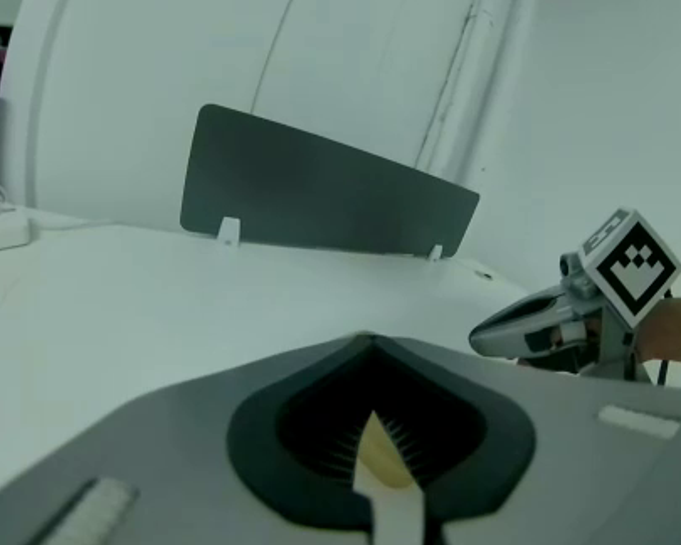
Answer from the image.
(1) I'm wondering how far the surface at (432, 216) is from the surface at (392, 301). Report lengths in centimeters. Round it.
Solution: 33 centimeters
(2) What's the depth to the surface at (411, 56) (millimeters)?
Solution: 514 millimeters
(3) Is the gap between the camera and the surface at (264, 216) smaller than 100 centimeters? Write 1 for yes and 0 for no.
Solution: 1
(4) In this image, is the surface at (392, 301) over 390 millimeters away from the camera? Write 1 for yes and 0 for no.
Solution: 1
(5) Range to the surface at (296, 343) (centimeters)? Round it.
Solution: 34 centimeters
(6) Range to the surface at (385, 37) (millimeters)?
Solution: 464 millimeters
